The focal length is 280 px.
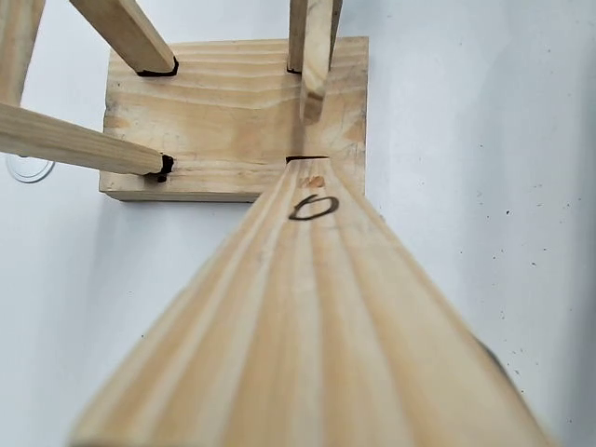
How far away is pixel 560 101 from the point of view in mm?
245

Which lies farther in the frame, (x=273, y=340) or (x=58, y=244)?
(x=58, y=244)

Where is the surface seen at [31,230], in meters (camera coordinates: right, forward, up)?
(-0.277, 0.283, 0.014)

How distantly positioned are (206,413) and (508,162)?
0.967ft

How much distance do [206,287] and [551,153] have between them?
0.306 metres

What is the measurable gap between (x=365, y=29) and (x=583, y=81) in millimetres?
200

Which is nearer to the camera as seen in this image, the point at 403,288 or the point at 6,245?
the point at 403,288

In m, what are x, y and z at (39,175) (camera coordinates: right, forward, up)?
(-0.271, 0.285, 0.070)

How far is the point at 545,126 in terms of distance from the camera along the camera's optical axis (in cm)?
24.5

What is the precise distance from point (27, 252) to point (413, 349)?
0.377 meters

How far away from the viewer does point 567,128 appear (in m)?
0.244

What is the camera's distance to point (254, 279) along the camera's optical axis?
0.080 metres

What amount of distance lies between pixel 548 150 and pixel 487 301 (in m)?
0.142

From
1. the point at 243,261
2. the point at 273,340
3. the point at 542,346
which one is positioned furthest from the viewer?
the point at 542,346

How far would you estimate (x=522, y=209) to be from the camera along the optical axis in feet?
0.797

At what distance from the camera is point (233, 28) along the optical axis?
273 mm

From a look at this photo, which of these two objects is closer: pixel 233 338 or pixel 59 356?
pixel 233 338

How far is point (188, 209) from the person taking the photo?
0.268 meters

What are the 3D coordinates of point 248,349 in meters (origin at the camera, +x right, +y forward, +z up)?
(-0.012, 0.060, -0.022)

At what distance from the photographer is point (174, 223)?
26.9 centimetres

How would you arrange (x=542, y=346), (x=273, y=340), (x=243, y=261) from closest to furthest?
(x=273, y=340), (x=243, y=261), (x=542, y=346)

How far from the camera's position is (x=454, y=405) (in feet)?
0.152

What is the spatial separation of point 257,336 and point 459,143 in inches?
10.32
